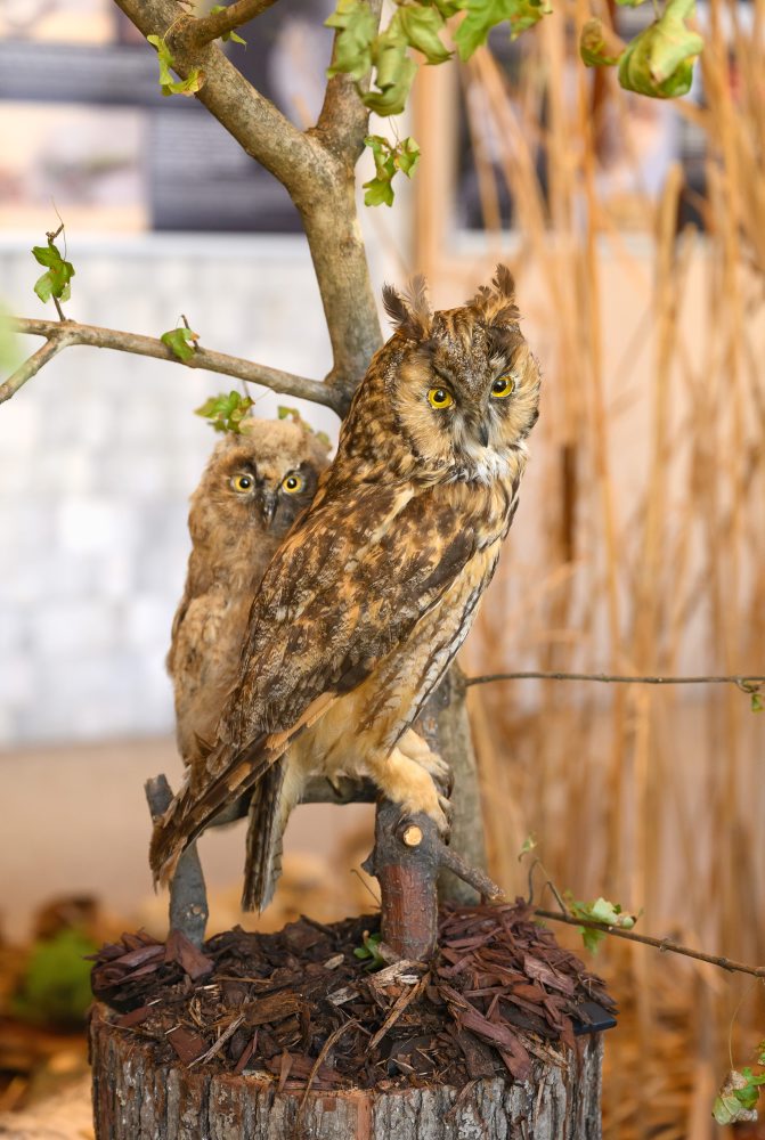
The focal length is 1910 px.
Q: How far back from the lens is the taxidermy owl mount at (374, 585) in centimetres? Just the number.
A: 101
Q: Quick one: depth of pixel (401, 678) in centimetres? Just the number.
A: 103
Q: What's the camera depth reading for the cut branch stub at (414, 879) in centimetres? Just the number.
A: 106
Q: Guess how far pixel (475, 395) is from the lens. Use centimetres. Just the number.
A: 100
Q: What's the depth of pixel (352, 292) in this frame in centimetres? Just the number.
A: 107
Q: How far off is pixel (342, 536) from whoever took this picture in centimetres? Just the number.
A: 102
